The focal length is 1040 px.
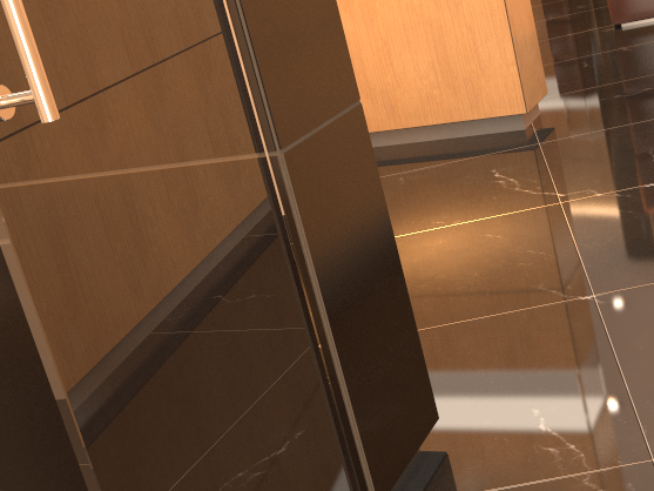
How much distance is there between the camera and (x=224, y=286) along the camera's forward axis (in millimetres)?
1930

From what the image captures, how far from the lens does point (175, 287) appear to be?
176cm

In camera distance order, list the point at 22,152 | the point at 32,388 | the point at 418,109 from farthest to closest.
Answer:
1. the point at 418,109
2. the point at 32,388
3. the point at 22,152

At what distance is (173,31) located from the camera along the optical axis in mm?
1866

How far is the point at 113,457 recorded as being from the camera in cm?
153

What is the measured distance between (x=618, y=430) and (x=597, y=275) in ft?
3.30

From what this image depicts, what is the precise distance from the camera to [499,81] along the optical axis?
5.46m

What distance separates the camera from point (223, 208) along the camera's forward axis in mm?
1965

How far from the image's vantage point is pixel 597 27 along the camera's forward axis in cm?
795

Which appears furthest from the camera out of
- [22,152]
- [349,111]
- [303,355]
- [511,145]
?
[511,145]

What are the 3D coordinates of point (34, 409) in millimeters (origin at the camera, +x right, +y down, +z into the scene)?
(-768, 430, 2858)

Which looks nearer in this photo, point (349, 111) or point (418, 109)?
point (349, 111)

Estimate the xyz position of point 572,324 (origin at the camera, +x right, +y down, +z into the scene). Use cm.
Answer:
(76, 25, 321)

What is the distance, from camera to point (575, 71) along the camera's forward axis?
21.8ft

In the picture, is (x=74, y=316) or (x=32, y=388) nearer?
(x=74, y=316)

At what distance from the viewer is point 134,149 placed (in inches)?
66.6

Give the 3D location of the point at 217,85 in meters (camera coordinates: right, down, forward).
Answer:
(-0.21, -0.31, 2.01)

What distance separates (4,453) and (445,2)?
341 centimetres

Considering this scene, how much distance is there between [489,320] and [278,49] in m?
1.51

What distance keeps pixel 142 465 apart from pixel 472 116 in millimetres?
4277

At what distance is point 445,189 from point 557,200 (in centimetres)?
69

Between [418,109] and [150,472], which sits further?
[418,109]

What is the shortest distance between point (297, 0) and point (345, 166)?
1.30ft
